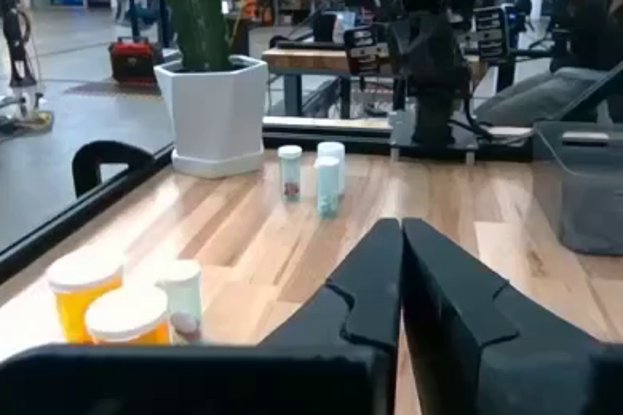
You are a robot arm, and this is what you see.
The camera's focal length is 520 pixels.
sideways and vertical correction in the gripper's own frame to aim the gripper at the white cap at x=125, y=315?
0.15 m to the left; 0.13 m down

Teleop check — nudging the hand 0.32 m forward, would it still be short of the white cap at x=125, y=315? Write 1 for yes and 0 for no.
0

